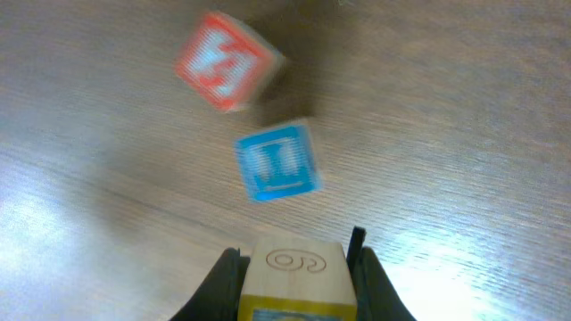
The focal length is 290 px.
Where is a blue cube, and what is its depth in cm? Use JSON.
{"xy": [277, 160], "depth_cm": 12.4}
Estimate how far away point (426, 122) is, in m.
0.136
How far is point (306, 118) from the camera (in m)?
0.149
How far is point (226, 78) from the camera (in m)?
0.122
